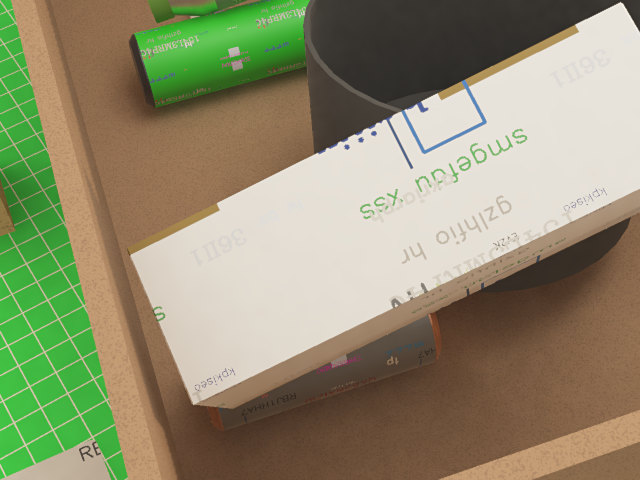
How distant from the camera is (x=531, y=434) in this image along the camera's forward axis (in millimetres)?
582

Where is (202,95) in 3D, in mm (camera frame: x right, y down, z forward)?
(-85, -104, 755)

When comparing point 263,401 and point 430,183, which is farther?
point 263,401

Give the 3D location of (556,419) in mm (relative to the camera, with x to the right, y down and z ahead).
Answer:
(133, 101, 587)

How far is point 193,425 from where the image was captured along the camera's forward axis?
596 millimetres

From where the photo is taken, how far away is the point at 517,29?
26.69 inches

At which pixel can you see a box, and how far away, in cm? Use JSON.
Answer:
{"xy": [402, 216], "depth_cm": 42.8}

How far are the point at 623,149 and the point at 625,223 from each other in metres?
0.19

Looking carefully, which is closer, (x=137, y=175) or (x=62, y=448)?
(x=62, y=448)

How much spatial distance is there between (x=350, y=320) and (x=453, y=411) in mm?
193

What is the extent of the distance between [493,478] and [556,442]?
2.5cm

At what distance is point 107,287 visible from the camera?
1.282ft

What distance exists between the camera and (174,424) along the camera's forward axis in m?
0.60

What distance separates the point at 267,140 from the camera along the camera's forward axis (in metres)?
0.72

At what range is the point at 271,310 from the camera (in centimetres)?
42.9

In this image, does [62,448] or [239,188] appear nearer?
[62,448]

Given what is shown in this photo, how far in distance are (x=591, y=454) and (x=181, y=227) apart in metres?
0.19

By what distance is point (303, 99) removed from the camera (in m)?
0.75
